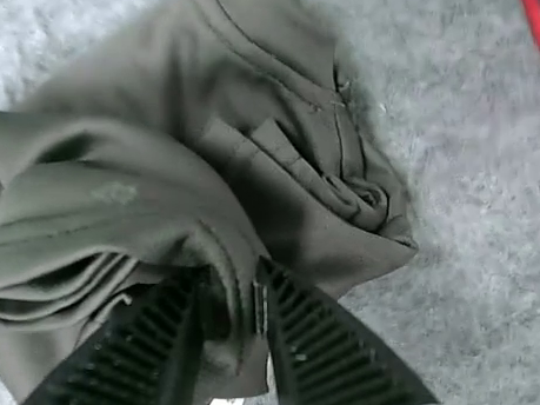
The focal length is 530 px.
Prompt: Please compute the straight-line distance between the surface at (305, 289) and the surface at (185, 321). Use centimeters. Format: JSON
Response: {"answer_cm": 3}

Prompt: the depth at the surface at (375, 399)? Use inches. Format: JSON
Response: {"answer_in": 3}

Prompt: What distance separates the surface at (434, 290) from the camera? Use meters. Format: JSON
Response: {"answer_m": 0.22}

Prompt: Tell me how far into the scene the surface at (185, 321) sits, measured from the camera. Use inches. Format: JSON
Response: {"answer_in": 4}

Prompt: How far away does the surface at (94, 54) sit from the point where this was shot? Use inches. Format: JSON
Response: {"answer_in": 8}

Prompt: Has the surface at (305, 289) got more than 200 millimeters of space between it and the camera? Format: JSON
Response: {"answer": false}

